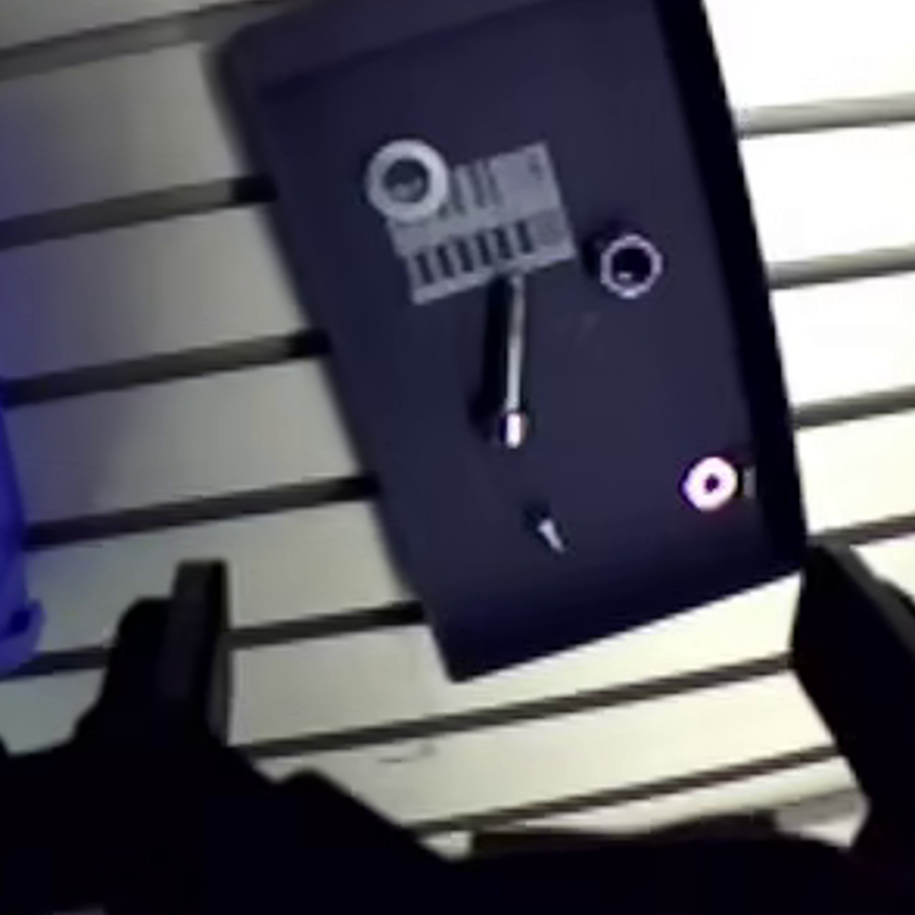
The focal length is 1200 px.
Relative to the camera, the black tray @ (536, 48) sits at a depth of 13in.
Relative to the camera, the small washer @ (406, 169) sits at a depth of 13in.
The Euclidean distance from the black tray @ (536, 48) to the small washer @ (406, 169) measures 2in.
